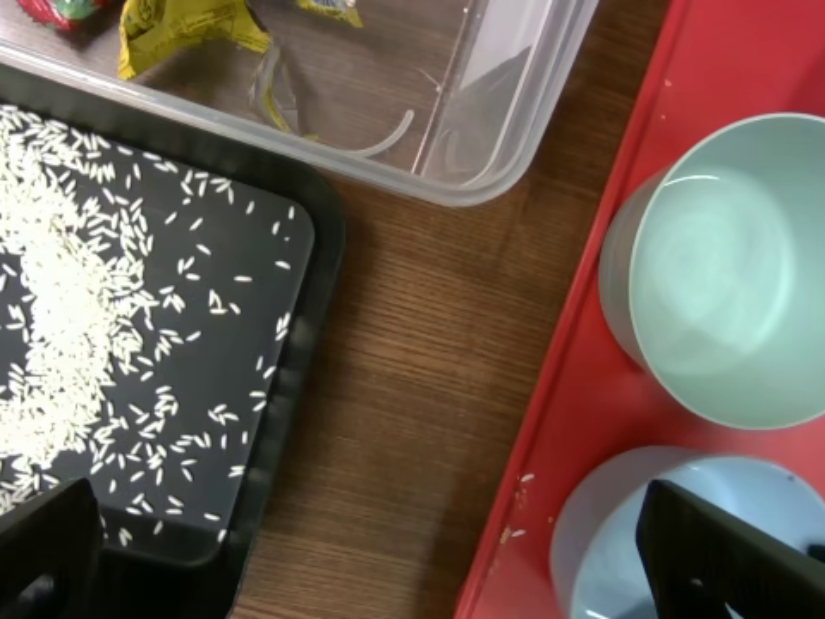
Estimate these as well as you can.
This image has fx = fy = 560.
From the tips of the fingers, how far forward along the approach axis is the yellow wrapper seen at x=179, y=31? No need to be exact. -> ~0.14 meters
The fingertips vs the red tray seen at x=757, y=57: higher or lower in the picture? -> Lower
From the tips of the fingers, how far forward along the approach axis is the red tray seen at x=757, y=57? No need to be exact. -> ~0.20 meters
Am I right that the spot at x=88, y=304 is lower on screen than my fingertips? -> No
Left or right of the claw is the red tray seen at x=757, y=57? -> Right
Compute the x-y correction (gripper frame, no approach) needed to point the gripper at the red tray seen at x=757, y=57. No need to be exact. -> 0.17 meters right and 0.07 meters up
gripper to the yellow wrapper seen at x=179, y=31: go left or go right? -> Left
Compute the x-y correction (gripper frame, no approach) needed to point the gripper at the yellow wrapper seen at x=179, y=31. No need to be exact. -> 0.07 meters left and 0.07 meters up
